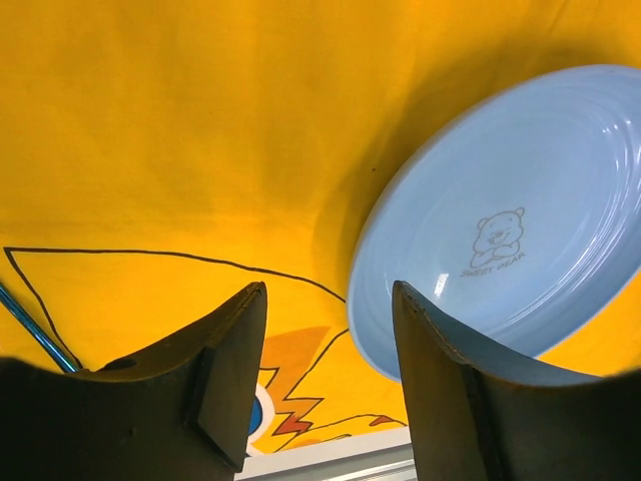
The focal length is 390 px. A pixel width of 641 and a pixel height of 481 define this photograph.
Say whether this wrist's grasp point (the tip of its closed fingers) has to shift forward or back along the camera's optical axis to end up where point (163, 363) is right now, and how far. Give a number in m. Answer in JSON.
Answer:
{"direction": "back", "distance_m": 0.075}

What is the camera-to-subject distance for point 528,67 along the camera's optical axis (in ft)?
0.574

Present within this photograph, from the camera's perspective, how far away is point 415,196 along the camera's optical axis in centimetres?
19.2

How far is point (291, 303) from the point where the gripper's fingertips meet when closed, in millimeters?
70

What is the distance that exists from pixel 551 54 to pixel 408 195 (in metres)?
0.089

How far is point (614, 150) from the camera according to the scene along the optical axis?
0.210m

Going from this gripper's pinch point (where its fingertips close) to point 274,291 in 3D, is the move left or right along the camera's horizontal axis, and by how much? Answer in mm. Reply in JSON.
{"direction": "left", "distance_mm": 28}

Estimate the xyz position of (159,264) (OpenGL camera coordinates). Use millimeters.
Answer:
(-76, -10, -179)

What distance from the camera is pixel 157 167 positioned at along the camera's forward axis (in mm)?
155

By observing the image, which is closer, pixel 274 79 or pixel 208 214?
pixel 274 79

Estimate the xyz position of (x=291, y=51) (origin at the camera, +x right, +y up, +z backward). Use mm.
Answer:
(-13, 71, -145)

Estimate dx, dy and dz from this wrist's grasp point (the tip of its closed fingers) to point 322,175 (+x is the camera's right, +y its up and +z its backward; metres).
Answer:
(-0.003, 0.049, -0.027)

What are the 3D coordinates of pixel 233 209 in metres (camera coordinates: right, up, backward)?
(-0.041, 0.014, -0.174)

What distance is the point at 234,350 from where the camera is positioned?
0.331ft

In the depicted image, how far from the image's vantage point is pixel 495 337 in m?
0.276

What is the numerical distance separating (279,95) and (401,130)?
57 millimetres

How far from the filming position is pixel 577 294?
0.263m

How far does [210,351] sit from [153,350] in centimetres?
1.3

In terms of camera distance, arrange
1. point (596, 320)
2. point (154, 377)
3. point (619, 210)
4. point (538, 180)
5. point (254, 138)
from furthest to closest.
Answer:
point (596, 320) > point (619, 210) > point (538, 180) > point (254, 138) > point (154, 377)

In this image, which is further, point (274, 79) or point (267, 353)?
point (267, 353)

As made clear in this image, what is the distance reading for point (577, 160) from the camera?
0.210m

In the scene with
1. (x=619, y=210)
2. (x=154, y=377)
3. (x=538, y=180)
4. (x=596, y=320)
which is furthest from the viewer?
(x=596, y=320)

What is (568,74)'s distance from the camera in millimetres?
156

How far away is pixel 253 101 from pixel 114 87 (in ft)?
0.159

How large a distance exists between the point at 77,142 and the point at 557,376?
16.1 centimetres

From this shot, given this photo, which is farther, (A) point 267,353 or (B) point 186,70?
(A) point 267,353
